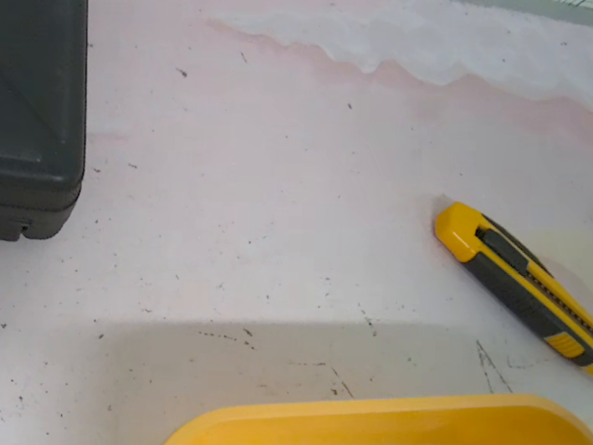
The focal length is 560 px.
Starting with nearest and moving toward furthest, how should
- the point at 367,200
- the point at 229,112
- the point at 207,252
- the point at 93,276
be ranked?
the point at 93,276, the point at 207,252, the point at 229,112, the point at 367,200

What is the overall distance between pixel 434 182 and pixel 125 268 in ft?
0.763

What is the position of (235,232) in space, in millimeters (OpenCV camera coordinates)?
(-37, 6, 344)

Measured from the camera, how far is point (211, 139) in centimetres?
36.4

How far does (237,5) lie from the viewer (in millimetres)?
423

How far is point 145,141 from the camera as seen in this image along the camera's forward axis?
1.110 feet

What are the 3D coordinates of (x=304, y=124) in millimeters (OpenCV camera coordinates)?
(0, -59, 408)

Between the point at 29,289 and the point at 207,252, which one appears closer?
the point at 29,289

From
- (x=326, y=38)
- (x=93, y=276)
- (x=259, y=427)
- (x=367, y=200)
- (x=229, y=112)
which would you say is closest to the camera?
(x=259, y=427)

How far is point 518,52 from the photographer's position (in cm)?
55.2

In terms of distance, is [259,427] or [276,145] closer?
[259,427]

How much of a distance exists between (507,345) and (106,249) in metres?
0.261

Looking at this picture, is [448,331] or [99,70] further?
[448,331]

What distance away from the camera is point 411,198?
0.428m

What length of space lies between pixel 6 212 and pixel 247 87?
0.200m

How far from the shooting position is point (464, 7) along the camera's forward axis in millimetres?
544

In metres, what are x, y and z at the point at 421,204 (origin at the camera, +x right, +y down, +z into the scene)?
(0.074, -0.008, 0.430)

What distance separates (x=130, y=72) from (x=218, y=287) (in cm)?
13.9

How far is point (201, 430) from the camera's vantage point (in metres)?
0.218

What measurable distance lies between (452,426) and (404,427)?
27mm

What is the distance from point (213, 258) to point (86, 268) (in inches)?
2.98

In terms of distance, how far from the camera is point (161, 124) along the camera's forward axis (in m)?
0.349

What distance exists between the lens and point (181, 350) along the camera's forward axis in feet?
0.968
